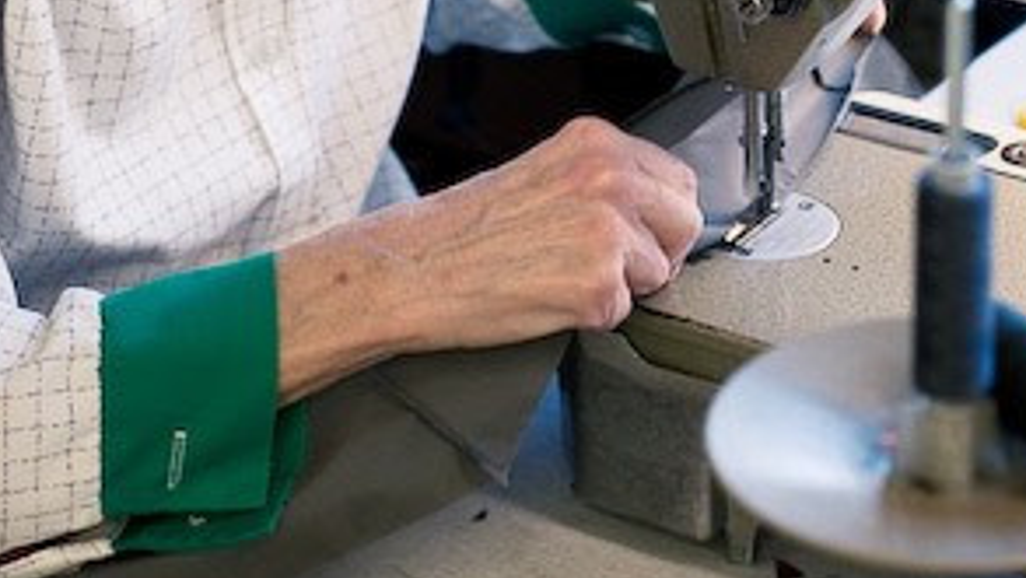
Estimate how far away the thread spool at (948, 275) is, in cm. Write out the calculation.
Opposite edges: (952, 152), (952, 404)
Actual size ≈ 7.7 cm
Size in pixels = 404 - 152 = 252 px
Focal length ≈ 3230 px
Distance from the camera = focal length * actual size / size in pixels = 3230 * 7.7 / 252 = 98.7 cm
